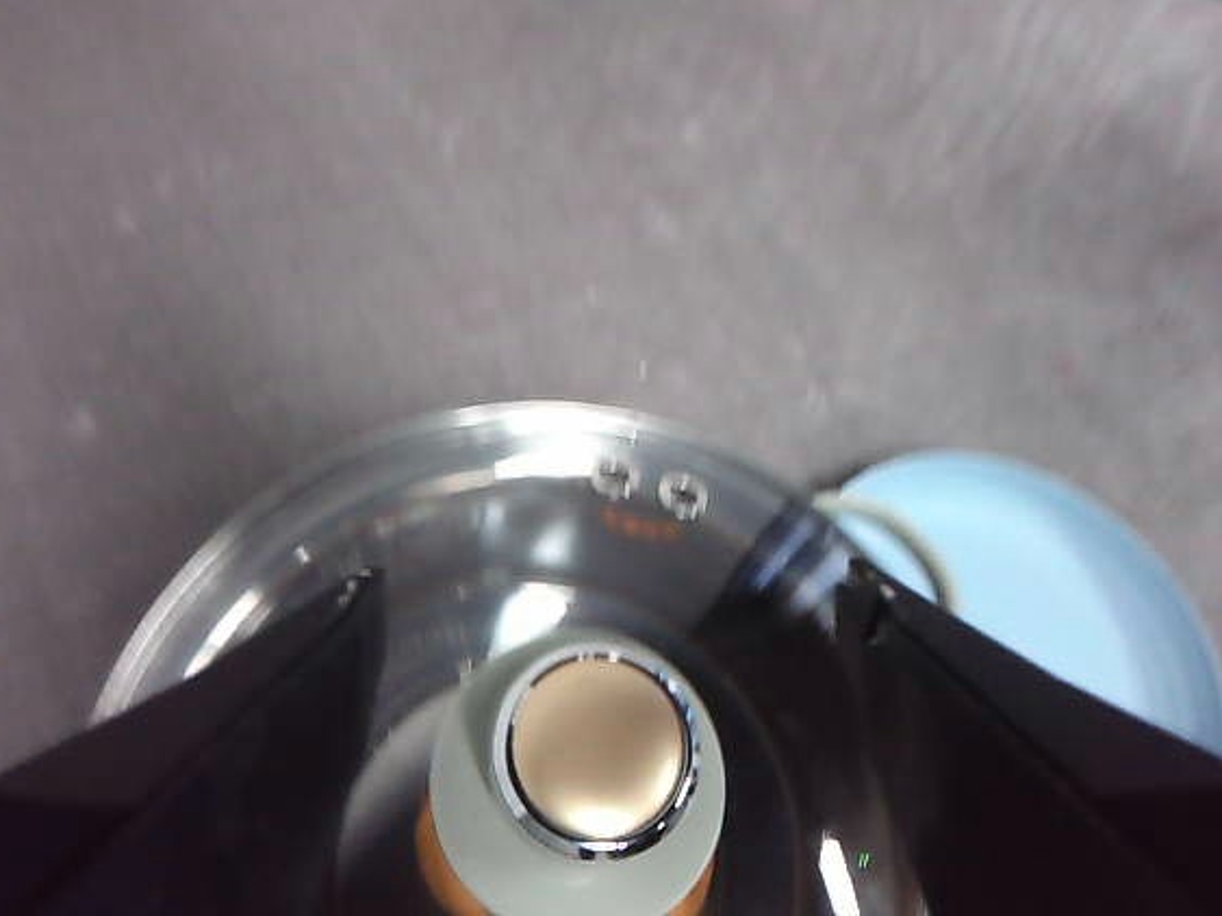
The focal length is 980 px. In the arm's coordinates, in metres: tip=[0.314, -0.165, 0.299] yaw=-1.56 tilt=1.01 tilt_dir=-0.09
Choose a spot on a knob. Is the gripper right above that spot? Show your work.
Knob: pixel (600, 749)
Going straight down, the gripper lands at: (551, 789)
Offset right in the picture ≈ 0.010 m
Offset up in the picture ≈ 0.009 m
Picture right, in the arm's axes = (cos(yaw), sin(yaw)) = (cos(-1.56), sin(-1.56)) = (0.011, -1.000)
Picture up, in the arm's axes = (-sin(yaw), cos(yaw)) = (1.000, 0.011)
Move = offset right × picture right + offset up × picture up = 0.010 × (0.011, -1.000) + 0.009 × (1.000, 0.011) = (0.009, -0.010) m
Goal = tip + move = (0.314, -0.165) + (0.009, -0.010) = (0.323, -0.175) m
Distance to move = √(0.009² + (-0.010)²) = 0.013 m
Lined up (within 0.02 m)? 0.013 < 0.02, so yes
